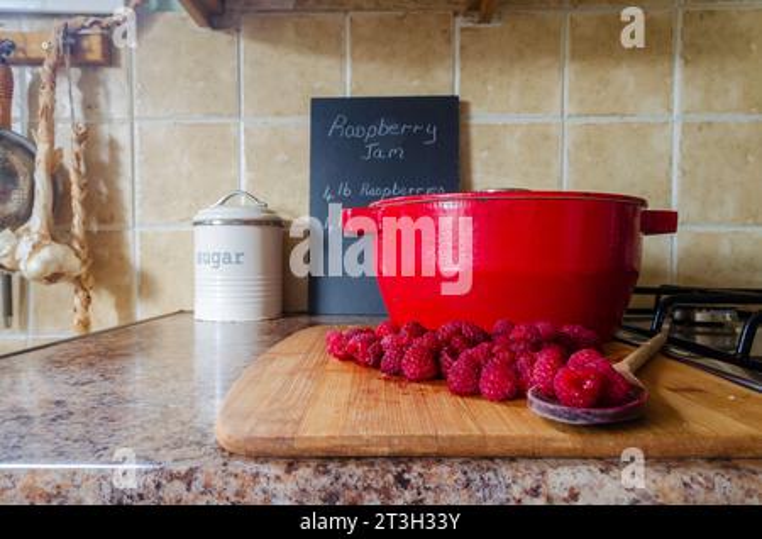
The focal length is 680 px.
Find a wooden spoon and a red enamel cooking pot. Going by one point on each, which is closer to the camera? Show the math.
Wooden spoon: at (603, 414), depth ≈ 44.4 cm
Red enamel cooking pot: at (508, 255), depth ≈ 65.8 cm
Comparison: 44.4 < 65.8
Answer: wooden spoon
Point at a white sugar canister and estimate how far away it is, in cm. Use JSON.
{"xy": [237, 261], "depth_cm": 91.7}
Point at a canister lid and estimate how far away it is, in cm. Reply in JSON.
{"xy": [237, 212], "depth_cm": 90.9}
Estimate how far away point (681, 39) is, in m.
0.993
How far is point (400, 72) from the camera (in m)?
1.017
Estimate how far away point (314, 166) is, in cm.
102.0
